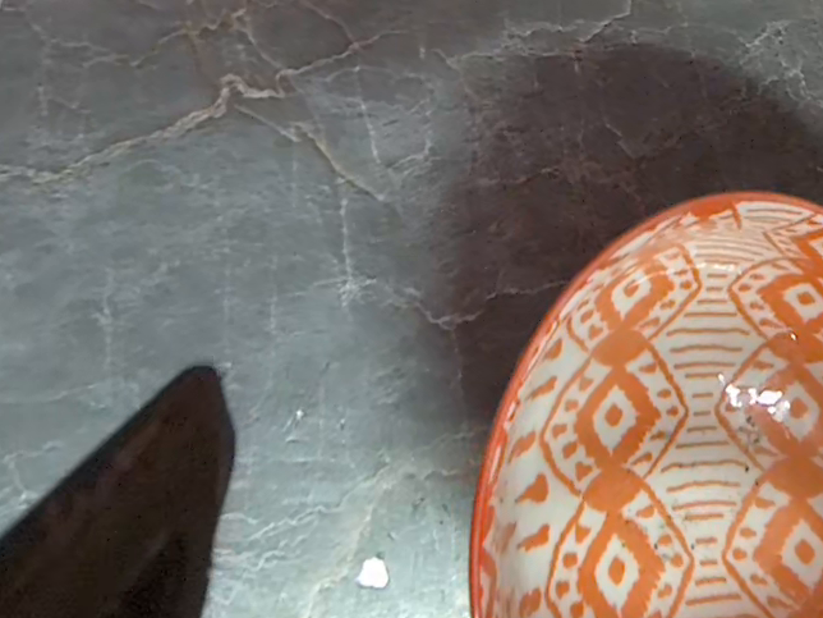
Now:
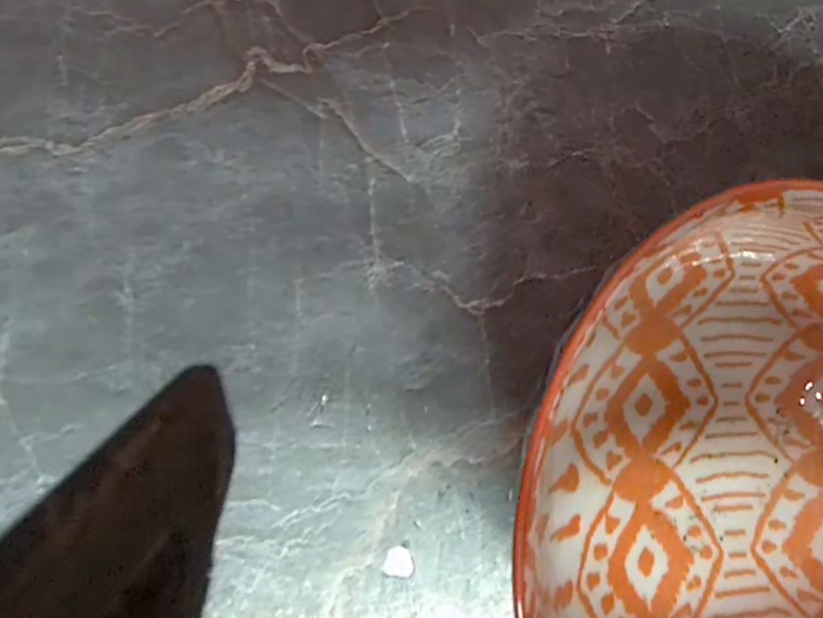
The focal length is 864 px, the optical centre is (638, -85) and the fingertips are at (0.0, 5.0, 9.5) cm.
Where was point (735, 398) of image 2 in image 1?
[705, 408]
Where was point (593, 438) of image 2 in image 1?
[562, 449]
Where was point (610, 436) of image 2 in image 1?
[579, 447]
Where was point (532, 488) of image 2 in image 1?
[490, 499]
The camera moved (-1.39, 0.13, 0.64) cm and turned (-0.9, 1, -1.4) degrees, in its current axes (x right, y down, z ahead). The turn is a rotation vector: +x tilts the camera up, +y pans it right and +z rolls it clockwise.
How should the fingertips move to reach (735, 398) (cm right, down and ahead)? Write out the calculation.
Match in image 1: (705, 408)
Lens distortion: small
With the camera's turn undone = (705, 408) rotated by (0.9, -1, 1.4) degrees = (678, 391)
Shift in x = 678 - 735 = -57 px
Pixels from centre = 678 - 638 = 40 px
Depth = (focal length * move right - pixels from centre * move ahead) / shift = (864 * (-1.39) - 40 * 0.64) / (-57) = (-1200.96 - 25.6) / (-57) = -1226.56 / (-57) = 21.5 cm
Right of the camera: about 2.4 cm
Down from the camera: about 11.2 cm
From the fingertips = (right, down, depth) - fingertips = (2.4, 11.2, 21.5) - (0.0, 5.0, 9.5) = (2.4, 6.2, 12.0) cm
Between the fingers? no
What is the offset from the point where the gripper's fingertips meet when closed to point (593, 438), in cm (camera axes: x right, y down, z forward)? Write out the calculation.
Match in image 1: (562, 449)
Lens distortion: small
With the camera's turn undone = (562, 449) rotated by (0.9, -1, 1.4) degrees = (535, 429)
Shift in x = 535 - 593 = -58 px
Pixels from centre = 535 - 638 = -103 px
Depth = (focal length * move right - pixels from centre * move ahead) / shift = (864 * (-1.39) - (-103) * 0.64) / (-58) = (-1200.96 - (-65.92)) / (-58) = -1135.04 / (-58) = 19.6 cm
Right of the camera: about -1.0 cm
Down from the camera: about 11.2 cm
From the fingertips = (right, down, depth) - fingertips = (-1.0, 11.2, 19.6) - (0.0, 5.0, 9.5) = (-1.0, 6.2, 10.1) cm
Between the fingers? no
